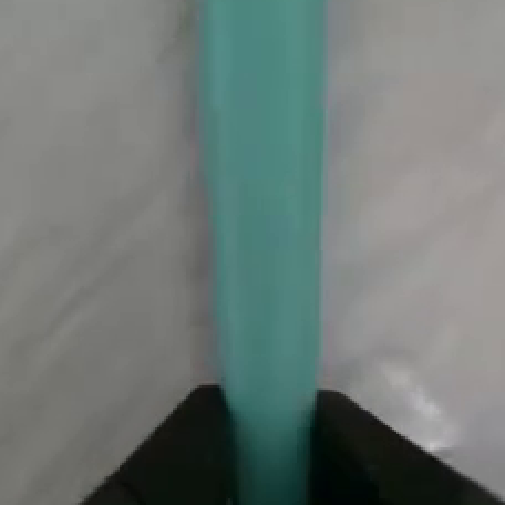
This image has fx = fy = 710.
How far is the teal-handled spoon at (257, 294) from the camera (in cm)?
8.8
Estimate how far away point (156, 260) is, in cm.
9.7
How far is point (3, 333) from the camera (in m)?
0.10
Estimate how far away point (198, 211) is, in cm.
9.8
